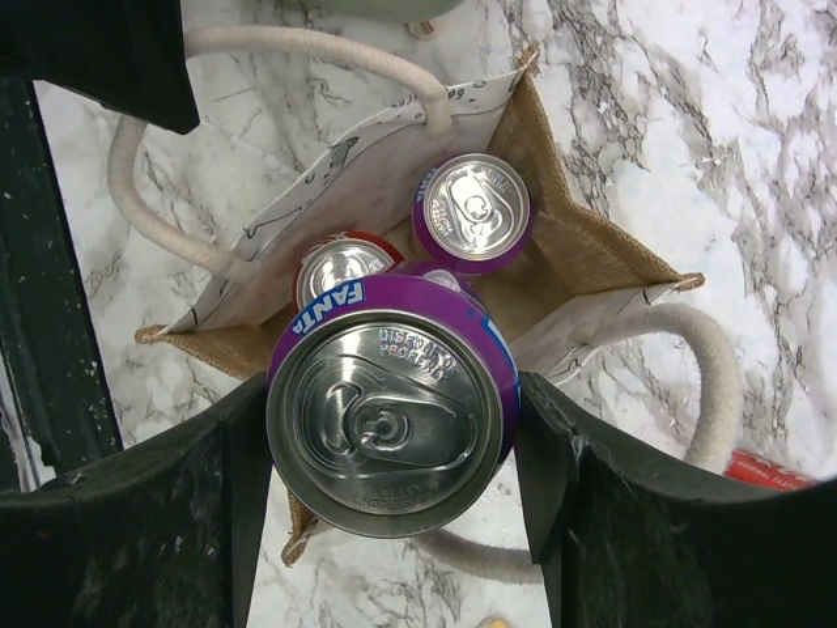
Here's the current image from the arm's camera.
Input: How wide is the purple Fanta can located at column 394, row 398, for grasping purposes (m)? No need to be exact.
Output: 0.06 metres
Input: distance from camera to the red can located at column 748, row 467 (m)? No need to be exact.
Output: 0.34 metres
